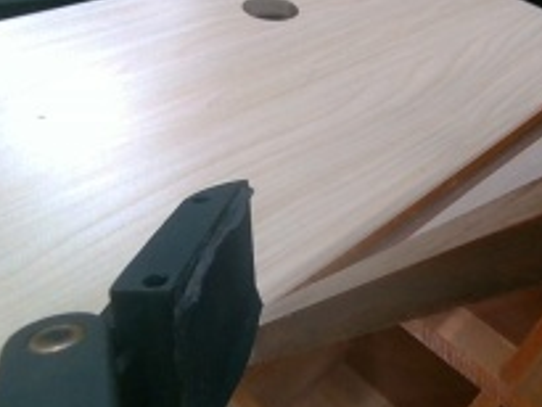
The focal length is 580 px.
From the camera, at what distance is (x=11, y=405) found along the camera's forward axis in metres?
0.06

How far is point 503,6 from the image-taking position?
1.821 ft

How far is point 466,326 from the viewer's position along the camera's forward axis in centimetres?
26.3

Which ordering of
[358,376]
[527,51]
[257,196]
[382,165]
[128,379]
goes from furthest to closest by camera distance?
1. [527,51]
2. [382,165]
3. [257,196]
4. [358,376]
5. [128,379]

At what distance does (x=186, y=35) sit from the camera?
0.46 meters

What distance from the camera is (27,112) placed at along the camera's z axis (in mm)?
375

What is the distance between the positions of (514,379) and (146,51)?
1.148 ft

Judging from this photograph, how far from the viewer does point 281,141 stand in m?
0.36

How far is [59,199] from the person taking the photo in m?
0.32

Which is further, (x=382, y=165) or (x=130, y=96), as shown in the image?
(x=130, y=96)

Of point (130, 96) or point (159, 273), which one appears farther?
point (130, 96)

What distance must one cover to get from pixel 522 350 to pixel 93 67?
34.1 centimetres

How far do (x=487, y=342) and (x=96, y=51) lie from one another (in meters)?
0.33

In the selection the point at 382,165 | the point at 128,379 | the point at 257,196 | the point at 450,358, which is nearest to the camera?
the point at 128,379

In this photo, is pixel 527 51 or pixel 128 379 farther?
pixel 527 51

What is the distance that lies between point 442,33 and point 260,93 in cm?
20.1

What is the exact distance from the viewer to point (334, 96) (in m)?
0.41

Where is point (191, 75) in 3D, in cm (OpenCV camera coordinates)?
(-5.4, -9.1, 41.7)

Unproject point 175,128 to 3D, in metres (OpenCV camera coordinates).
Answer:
(-0.057, -0.047, 0.371)

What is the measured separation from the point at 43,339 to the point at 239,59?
38.9 centimetres

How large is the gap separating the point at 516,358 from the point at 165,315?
16.1 centimetres

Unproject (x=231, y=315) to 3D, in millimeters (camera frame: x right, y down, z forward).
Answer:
(-6, 17, 89)

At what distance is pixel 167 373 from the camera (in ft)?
0.24
